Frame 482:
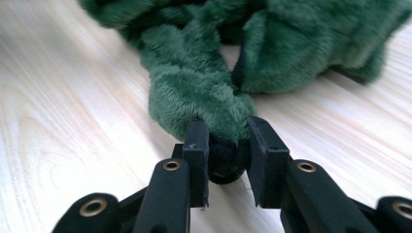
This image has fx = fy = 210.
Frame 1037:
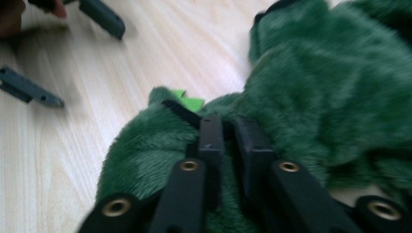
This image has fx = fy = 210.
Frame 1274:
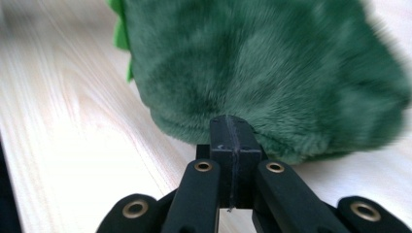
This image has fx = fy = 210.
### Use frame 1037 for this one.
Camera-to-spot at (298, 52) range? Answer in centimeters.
9.5cm

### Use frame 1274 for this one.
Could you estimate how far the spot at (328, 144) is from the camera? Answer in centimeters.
11.9cm

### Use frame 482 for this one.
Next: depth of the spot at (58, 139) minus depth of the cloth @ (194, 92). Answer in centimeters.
4.2cm

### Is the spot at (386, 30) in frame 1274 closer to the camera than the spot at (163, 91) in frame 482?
no

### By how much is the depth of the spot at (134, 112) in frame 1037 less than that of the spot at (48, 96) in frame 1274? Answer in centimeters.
2.4cm

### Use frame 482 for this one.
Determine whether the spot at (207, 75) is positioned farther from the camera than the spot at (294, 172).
yes

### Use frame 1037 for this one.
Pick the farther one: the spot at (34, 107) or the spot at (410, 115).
the spot at (34, 107)

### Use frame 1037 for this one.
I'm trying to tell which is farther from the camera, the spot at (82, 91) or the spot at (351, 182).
the spot at (82, 91)

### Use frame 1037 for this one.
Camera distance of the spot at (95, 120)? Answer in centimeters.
16.4cm

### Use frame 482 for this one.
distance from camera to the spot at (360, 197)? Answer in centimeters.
11.2cm

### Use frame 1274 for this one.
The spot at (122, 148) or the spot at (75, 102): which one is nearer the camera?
the spot at (122, 148)

